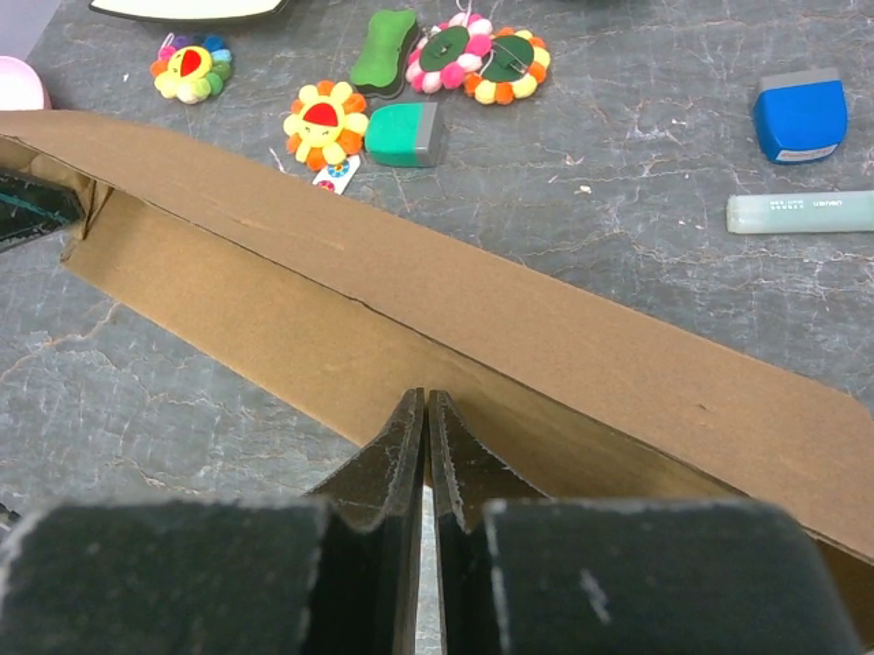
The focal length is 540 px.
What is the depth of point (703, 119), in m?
0.348
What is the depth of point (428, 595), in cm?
10.0
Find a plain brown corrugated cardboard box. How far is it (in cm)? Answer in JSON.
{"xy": [653, 385], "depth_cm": 11.9}
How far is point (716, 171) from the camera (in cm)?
33.6
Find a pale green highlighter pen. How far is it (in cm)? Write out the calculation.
Pixel: (841, 210)
Opposite edges: (799, 194), (800, 232)
Span in pixels = √((800 − 799)² + (232 − 194)²) = 38 px
Actual span ≈ 2.2 cm
Depth = focal length × actual span ÷ span in pixels = 540 × 2.2 ÷ 38 = 31.3 cm
